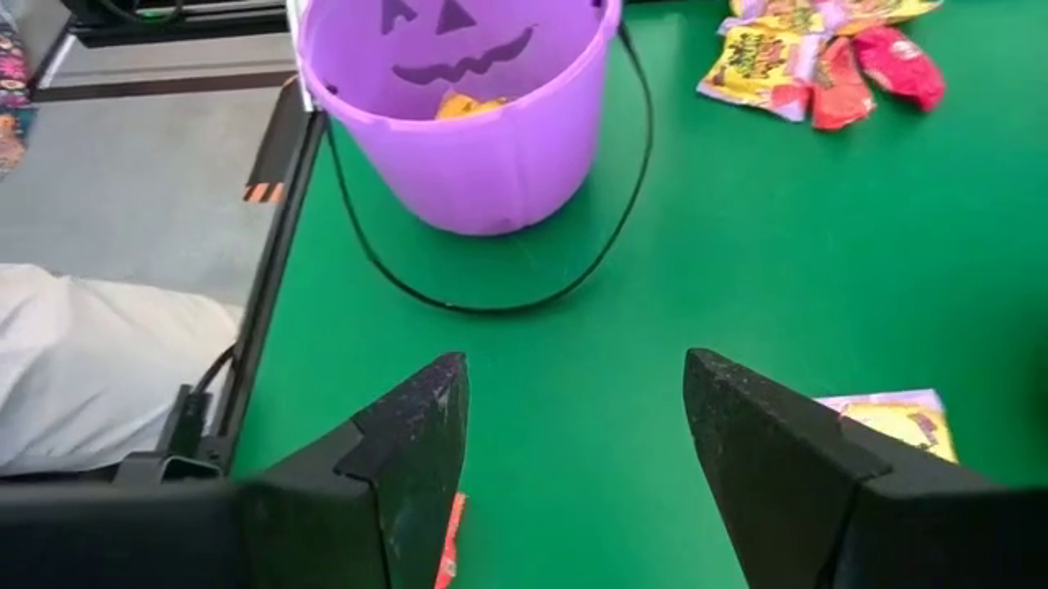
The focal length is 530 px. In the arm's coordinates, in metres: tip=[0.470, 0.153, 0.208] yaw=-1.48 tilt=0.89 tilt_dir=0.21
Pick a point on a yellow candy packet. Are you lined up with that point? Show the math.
Yellow candy packet: pixel (460, 100)
Going straight down, the gripper lands at: (596, 513)
Gap right in the image: about -0.082 m
Gap up in the image: about 0.292 m
Image right, in the arm's axes = (cos(yaw), sin(yaw)) = (cos(-1.48), sin(-1.48)) = (0.091, -0.996)
Image up, in the arm's axes = (-sin(yaw), cos(yaw)) = (0.996, 0.091)
Move = gap right * image right + gap up * image up = -0.082 * (0.091, -0.996) + 0.292 * (0.996, 0.091) = (0.283, 0.108) m
Goal = tip + move = (0.470, 0.153) + (0.283, 0.108) = (0.753, 0.261) m
Distance to move = sqrt(0.283^2 + 0.108^2) = 0.303 m
Lined up (within 0.02 m)? 0.303 >= 0.02, so no
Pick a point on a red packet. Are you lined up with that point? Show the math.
Red packet: pixel (901, 67)
Going straight down, the gripper lands at: (596, 513)
Gap right in the image: about 0.237 m
Gap up in the image: about 0.286 m
Image right, in the arm's axes = (cos(yaw), sin(yaw)) = (cos(-1.48), sin(-1.48)) = (0.091, -0.996)
Image up, in the arm's axes = (-sin(yaw), cos(yaw)) = (0.996, 0.091)
Move = gap right * image right + gap up * image up = 0.237 * (0.091, -0.996) + 0.286 * (0.996, 0.091) = (0.306, -0.210) m
Goal = tip + move = (0.470, 0.153) + (0.306, -0.210) = (0.776, -0.057) m
Distance to move = sqrt(0.306^2 + (-0.210)^2) = 0.371 m
Lined up (within 0.02 m)? 0.371 >= 0.02, so no
